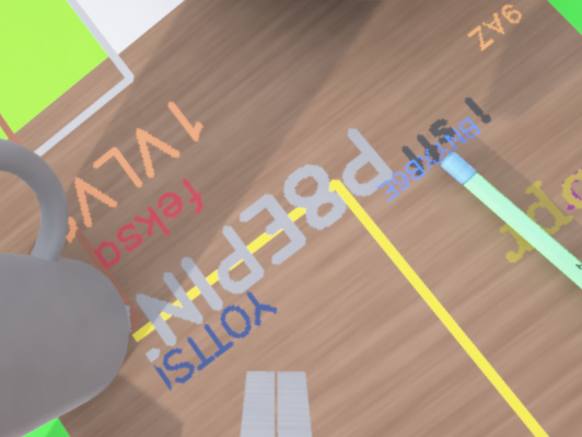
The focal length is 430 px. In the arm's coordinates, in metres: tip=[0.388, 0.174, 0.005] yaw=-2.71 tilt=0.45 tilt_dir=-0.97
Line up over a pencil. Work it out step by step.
Pencil: pixel (525, 227)
Where the gripper would land: (288, 355)
Offset right in the picture ~ 0.090 m
Offset up in the picture ~ 0.052 m
Picture right, in the arm's axes = (cos(yaw), sin(yaw)) = (cos(-2.71), sin(-2.71)) = (-0.908, -0.418)
Picture up, in the arm's axes = (-sin(yaw), cos(yaw)) = (0.418, -0.908)
Move = offset right * picture right + offset up * picture up = 0.090 * (-0.908, -0.418) + 0.052 * (0.418, -0.908) = (-0.060, -0.085) m
New position = tip + move = (0.388, 0.174) + (-0.060, -0.085) = (0.328, 0.089) m
Length of the move = sqrt((-0.060)**2 + (-0.085)**2) = 0.104 m
Lined up before moving (within 0.02 m)? 0.104 >= 0.02, so no
